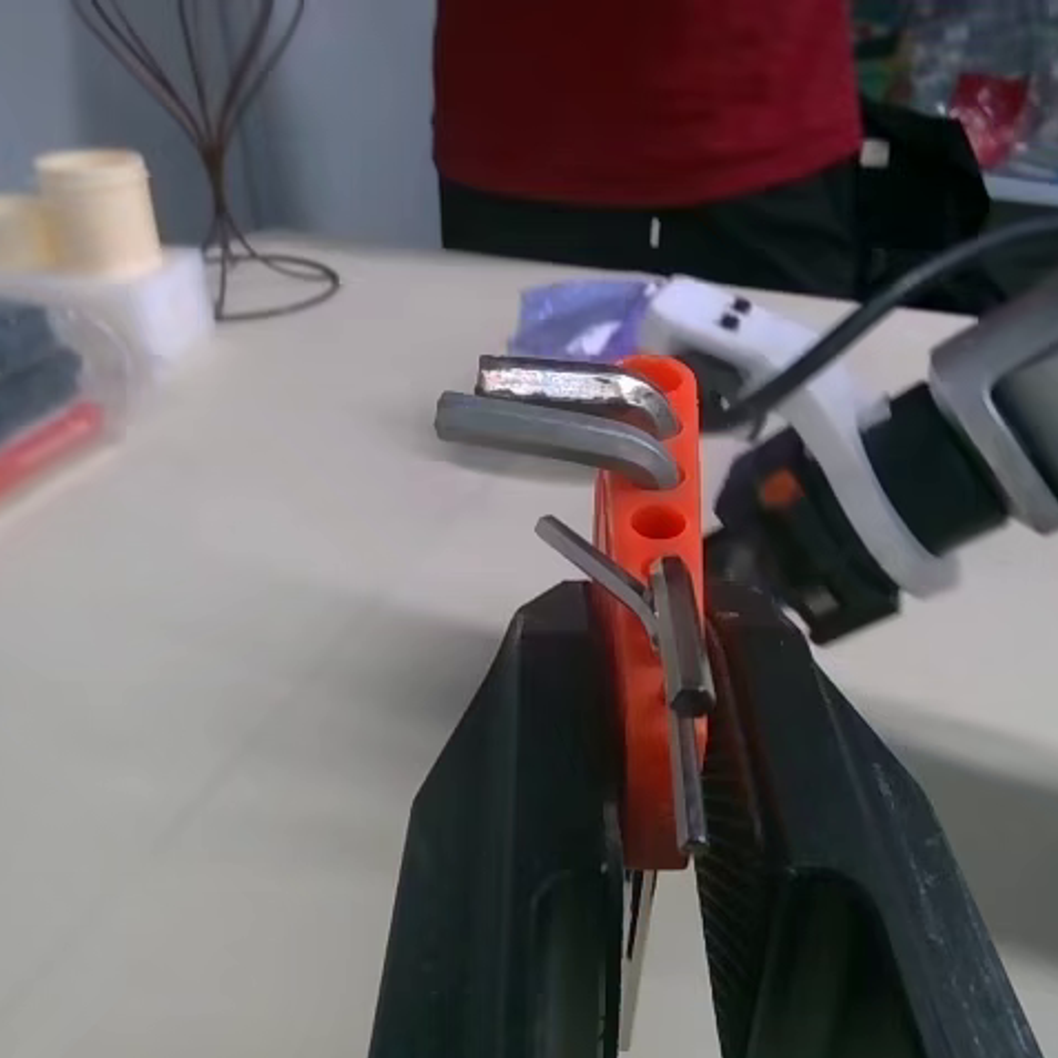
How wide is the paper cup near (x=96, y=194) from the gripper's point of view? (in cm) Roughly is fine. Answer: 5 centimetres
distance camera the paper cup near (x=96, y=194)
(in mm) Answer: 472 millimetres
